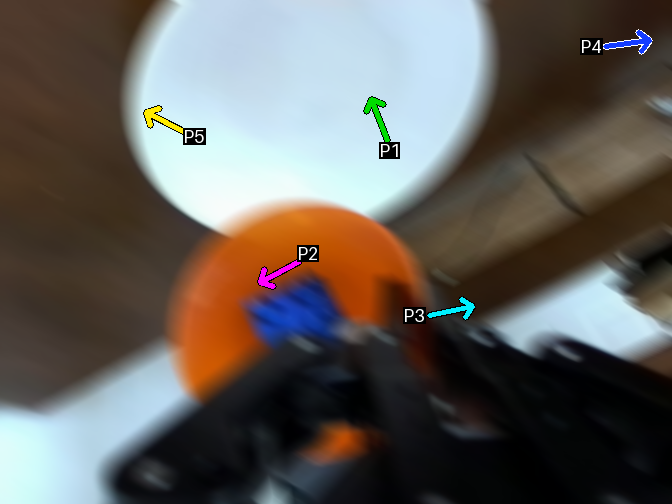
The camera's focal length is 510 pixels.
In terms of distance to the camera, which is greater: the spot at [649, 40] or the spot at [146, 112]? the spot at [649, 40]
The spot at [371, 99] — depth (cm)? 21.7 cm
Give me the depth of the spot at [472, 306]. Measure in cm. 35.3 cm
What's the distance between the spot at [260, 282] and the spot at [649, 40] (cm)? 22.7 cm
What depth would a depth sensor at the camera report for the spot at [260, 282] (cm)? 19.1 cm
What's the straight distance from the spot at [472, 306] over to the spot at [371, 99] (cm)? 18.7 cm
